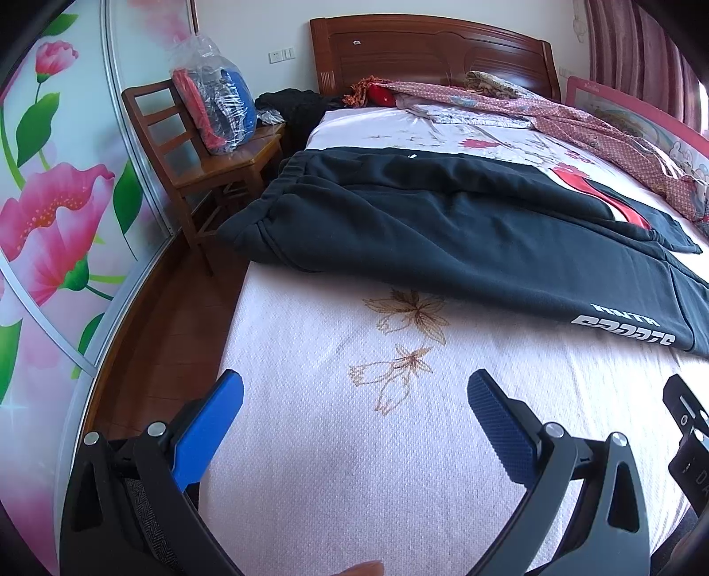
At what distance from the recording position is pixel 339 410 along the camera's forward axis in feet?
0.464

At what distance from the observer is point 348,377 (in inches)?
6.15

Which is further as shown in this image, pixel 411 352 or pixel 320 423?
pixel 411 352

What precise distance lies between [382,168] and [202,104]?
0.942m

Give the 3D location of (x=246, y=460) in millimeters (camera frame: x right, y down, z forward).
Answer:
(-59, 89, 121)

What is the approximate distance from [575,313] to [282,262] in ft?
0.769

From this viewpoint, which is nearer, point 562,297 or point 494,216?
point 562,297

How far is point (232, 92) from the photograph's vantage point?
755 millimetres

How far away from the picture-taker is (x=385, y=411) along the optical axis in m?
0.139

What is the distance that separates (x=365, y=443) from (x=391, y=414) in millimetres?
22

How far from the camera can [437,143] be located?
1.655 feet

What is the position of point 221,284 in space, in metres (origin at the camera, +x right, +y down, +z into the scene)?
(-0.535, -0.052, 1.009)

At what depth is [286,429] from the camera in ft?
0.441

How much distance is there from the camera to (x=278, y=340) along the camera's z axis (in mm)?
179

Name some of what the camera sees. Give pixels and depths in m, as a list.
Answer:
- black sweatpants (443, 230): 0.234 m

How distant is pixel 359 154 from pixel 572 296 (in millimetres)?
321

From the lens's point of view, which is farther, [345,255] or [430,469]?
[345,255]

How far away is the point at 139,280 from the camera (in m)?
0.891
